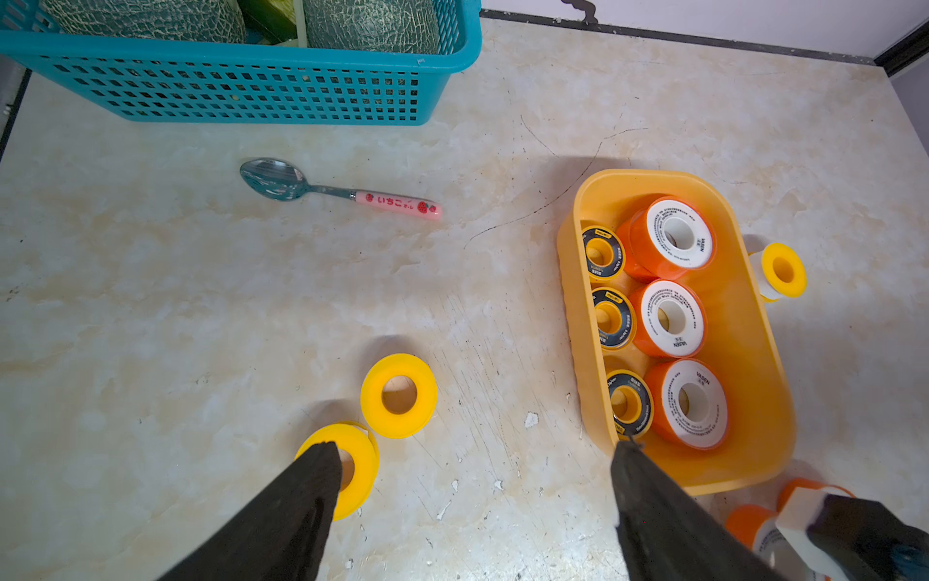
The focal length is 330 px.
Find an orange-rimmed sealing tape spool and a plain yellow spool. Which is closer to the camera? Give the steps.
Orange-rimmed sealing tape spool: pixel (666, 236), depth ≈ 31.3 cm
Plain yellow spool: pixel (392, 424), depth ≈ 23.7 cm
Compare the depths: 23.7 < 31.3
Closer: plain yellow spool
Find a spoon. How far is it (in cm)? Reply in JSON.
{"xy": [269, 176], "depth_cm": 28.0}
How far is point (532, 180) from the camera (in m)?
0.346
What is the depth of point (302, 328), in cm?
26.8
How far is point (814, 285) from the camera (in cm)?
36.6
